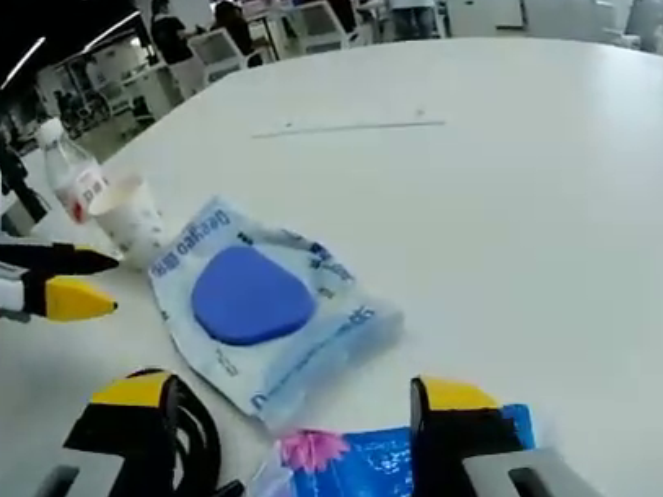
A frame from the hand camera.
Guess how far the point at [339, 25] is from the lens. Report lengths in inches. 85.0 in
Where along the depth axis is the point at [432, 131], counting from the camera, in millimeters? 392 mm
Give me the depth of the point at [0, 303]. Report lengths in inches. 4.7 in
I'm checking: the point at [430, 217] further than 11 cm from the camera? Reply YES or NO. YES
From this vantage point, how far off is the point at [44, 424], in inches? 7.3 in
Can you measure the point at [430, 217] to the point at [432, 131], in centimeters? 16.8 cm
